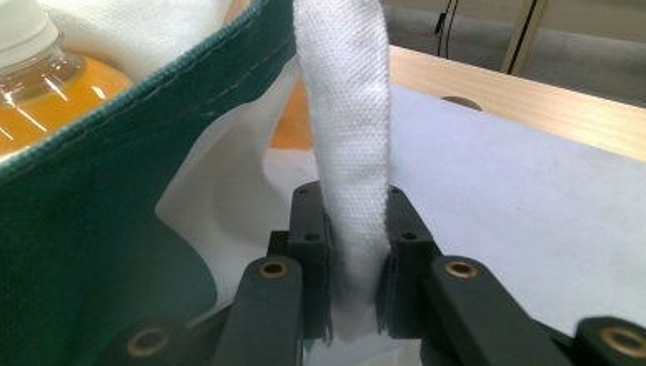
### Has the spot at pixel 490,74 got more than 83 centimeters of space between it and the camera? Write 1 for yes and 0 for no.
0

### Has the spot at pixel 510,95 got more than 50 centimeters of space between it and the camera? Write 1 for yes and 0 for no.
0

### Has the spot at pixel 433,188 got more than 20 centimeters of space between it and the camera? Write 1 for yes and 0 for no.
1

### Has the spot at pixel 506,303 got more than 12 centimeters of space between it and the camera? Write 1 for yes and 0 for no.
0

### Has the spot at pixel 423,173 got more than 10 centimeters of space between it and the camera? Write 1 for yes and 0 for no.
1

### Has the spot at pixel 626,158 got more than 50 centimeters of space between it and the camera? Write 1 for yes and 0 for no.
0

